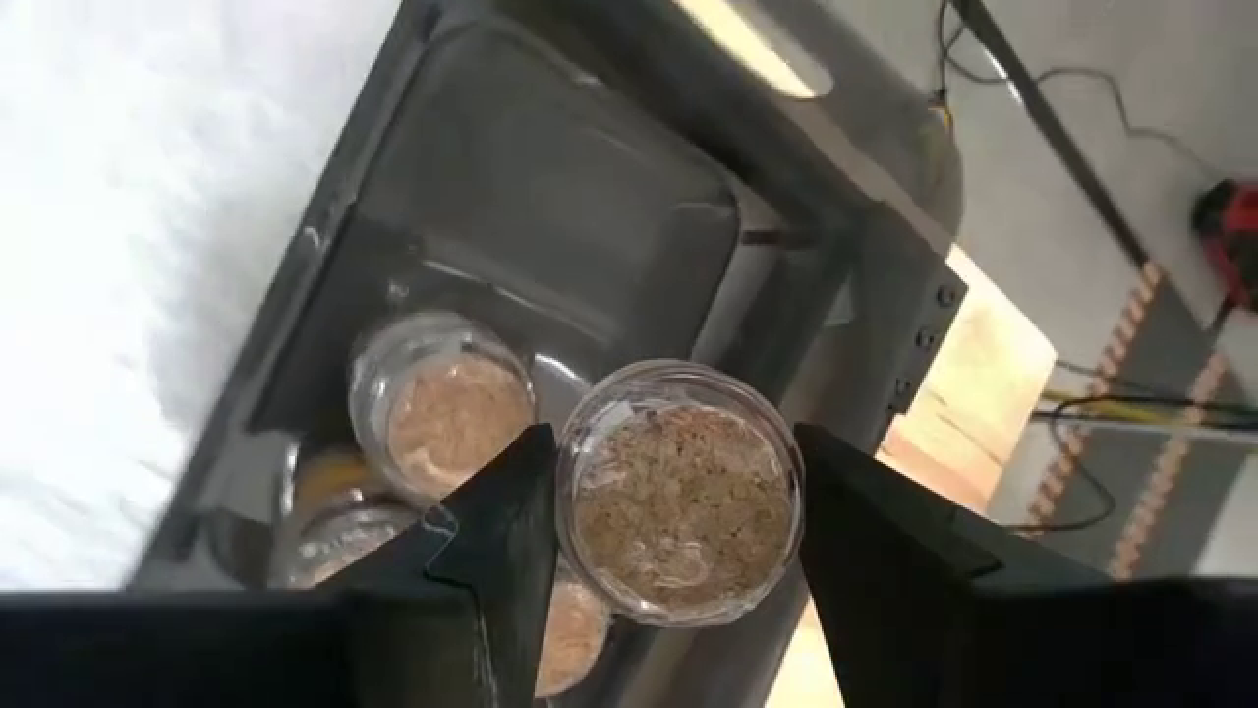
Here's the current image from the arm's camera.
Input: the held brown-filled jar how wide
Measure in cm.
Output: ~3.5 centimetres
Input: What's the distance to the held brown-filled jar from the camera position in cm?
Output: ~8.8 centimetres
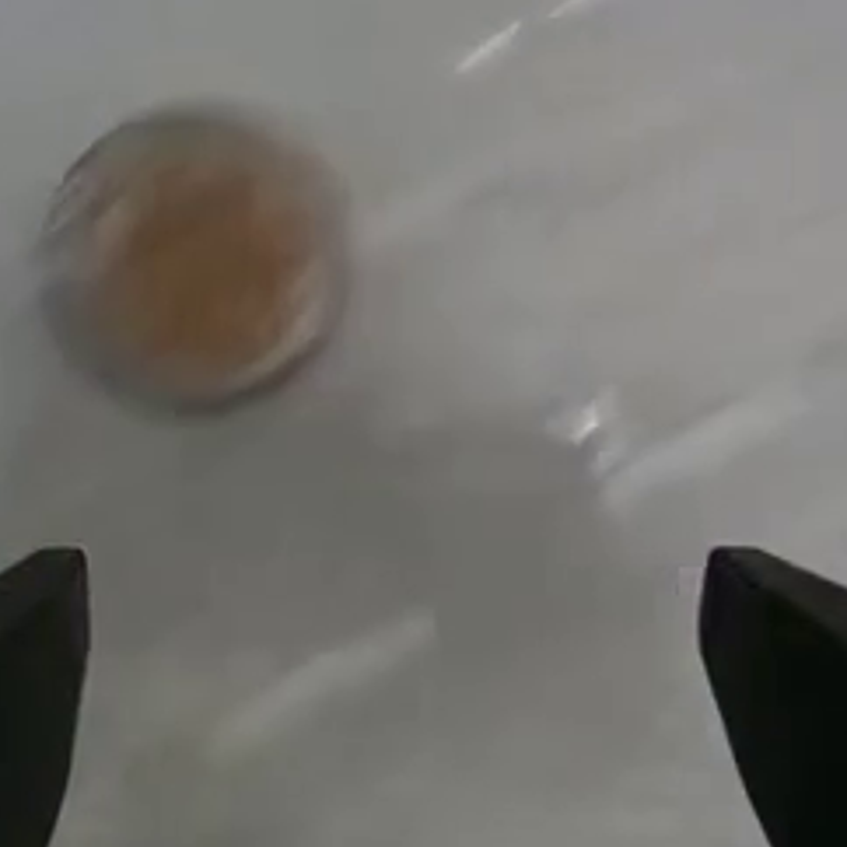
Input: the round jar how wide
Measure in cm.
Output: ~5.2 centimetres
Input: What's the distance to the round jar from the camera position in cm?
Output: ~18.4 centimetres
